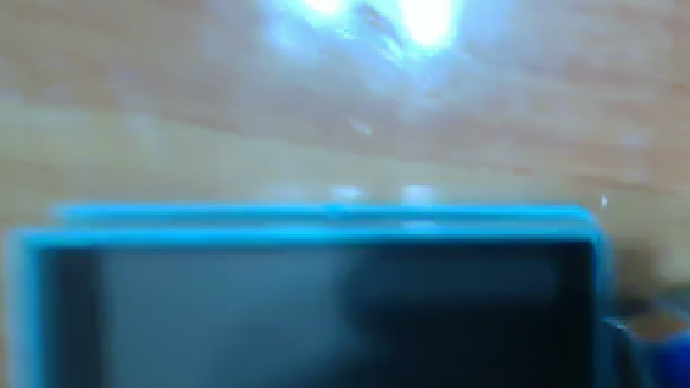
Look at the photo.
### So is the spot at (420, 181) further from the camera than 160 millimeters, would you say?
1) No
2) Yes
2

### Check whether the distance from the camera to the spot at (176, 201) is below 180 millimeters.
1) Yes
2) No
2

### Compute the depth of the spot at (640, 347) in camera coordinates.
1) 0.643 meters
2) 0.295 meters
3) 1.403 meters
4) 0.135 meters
2

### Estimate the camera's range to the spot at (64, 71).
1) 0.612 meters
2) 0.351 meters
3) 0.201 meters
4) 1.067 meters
2

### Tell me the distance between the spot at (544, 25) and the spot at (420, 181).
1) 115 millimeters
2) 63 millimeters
2

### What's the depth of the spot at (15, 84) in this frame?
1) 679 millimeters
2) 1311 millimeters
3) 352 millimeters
3

